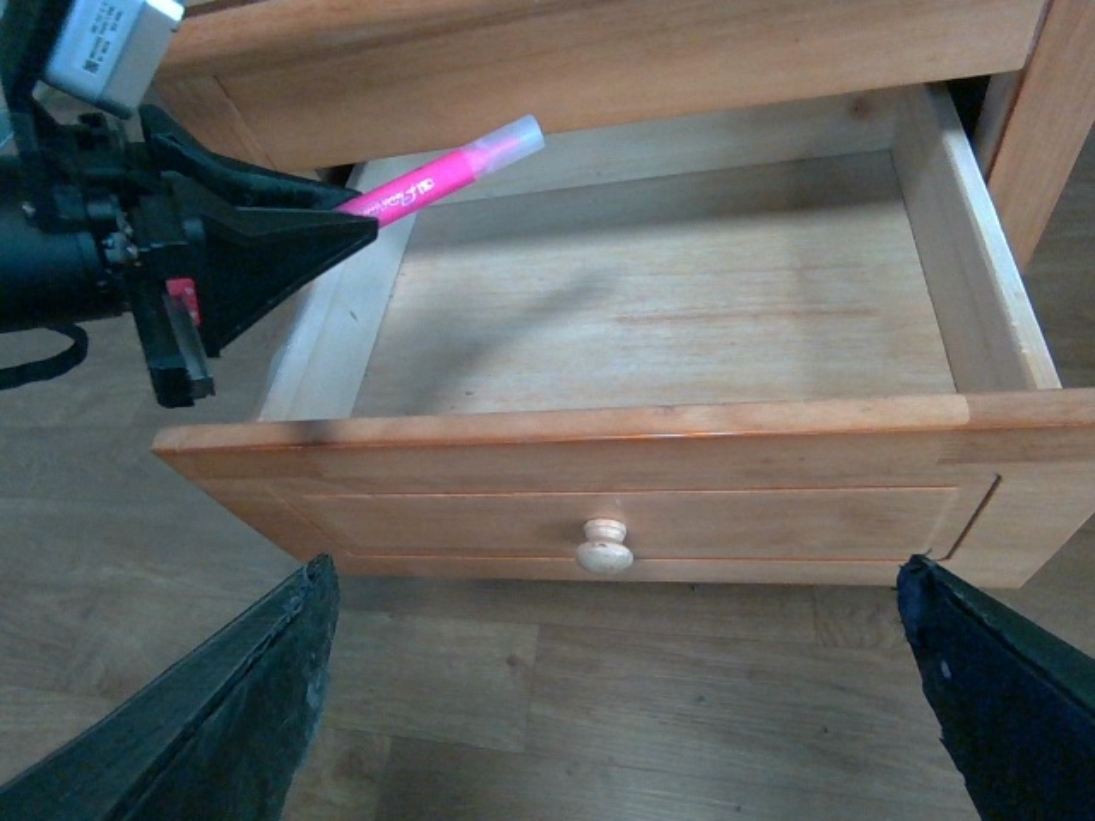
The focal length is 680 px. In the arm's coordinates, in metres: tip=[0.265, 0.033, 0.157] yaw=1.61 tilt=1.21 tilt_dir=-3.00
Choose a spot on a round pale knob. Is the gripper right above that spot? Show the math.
Round pale knob: at (603, 555)
Where the gripper would land: below the image
Offset right in the image ≈ -0.027 m
Offset up in the image ≈ 0.087 m
Image right, in the arm's axes = (cos(yaw), sin(yaw)) = (cos(1.61), sin(1.61)) = (-0.039, 0.999)
Image up, in the arm's axes = (-sin(yaw), cos(yaw)) = (-0.999, -0.039)
Move = offset right * image right + offset up * image up = -0.027 * (-0.039, 0.999) + 0.087 * (-0.999, -0.039) = (-0.086, -0.030) m
Target = tip + move = (0.265, 0.033) + (-0.086, -0.030) = (0.179, 0.003) m
Length of the move = sqrt((-0.086)^2 + (-0.030)^2) = 0.091 m
Lined up (within 0.02 m)? 0.091 >= 0.02, so no
